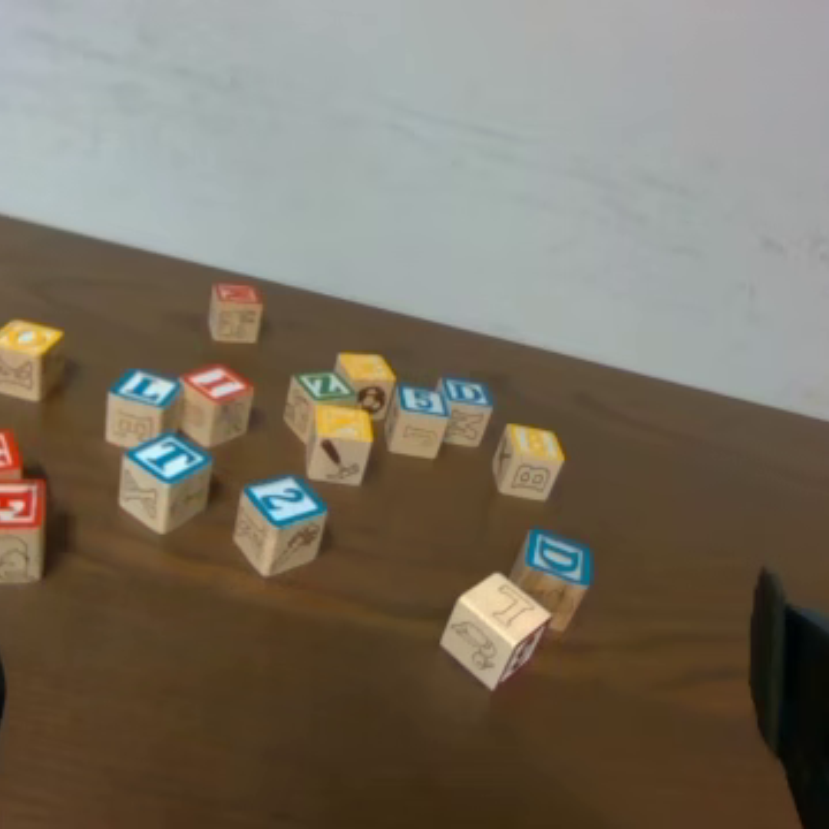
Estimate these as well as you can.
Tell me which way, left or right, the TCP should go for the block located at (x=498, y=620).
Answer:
right
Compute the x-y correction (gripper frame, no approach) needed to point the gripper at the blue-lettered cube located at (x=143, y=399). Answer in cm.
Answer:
left by 11.7 and down by 8.1
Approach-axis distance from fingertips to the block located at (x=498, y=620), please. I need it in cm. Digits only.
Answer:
17.3
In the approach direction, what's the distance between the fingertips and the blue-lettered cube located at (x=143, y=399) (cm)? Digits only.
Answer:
27.6
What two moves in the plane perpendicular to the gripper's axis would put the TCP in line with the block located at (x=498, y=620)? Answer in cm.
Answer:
right by 5.1 and down by 13.5
